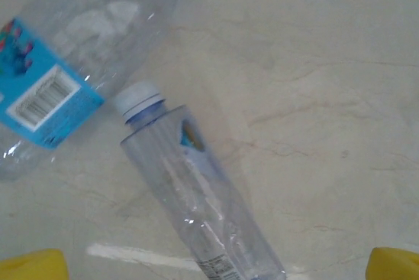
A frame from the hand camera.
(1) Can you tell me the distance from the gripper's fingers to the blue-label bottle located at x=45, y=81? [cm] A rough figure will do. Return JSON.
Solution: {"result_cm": 14}
